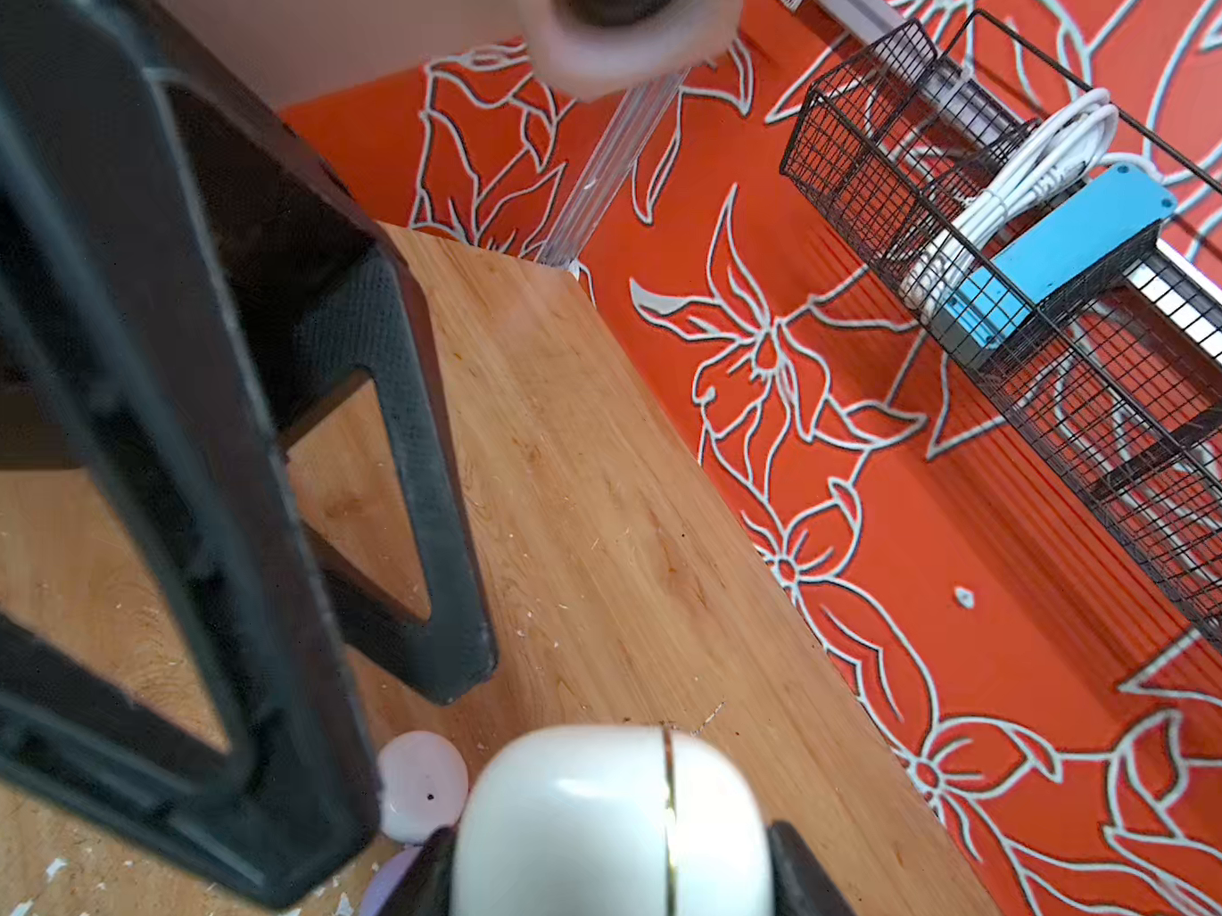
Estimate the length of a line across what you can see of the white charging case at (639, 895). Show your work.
Actual span ≈ 4.2 cm
Opposite edges: (451, 895), (772, 895)
Span in pixels = 772 - 451 = 321 px
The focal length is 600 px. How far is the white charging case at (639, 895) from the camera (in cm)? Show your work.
Depth = focal length * actual span / span in pixels = 600 * 4.2 / 321 = 7.9 cm
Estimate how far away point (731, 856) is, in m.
0.077
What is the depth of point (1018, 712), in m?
0.549
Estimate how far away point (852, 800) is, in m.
0.509
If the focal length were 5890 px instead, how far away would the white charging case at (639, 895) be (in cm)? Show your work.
Depth = focal length * actual span / span in pixels = 5890 * 4.2 / 321 = 77.1 cm
